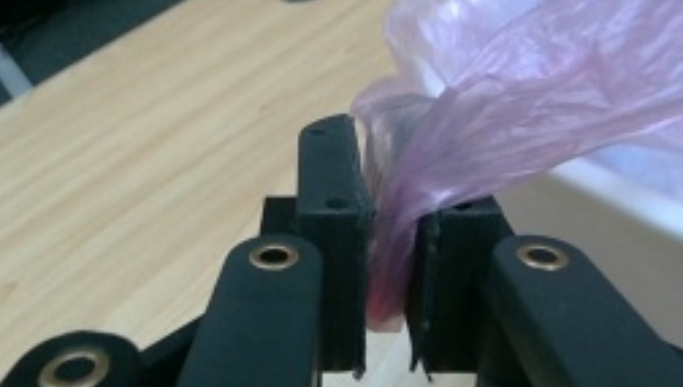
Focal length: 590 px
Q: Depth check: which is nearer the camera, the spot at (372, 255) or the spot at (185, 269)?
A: the spot at (372, 255)
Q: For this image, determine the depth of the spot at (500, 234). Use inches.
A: 3.4 in
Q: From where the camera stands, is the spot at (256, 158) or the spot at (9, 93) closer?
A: the spot at (256, 158)
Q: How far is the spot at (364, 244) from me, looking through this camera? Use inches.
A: 3.3 in
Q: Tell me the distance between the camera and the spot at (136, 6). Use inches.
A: 77.3 in
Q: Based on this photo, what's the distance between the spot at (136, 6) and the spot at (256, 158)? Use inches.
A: 72.8 in
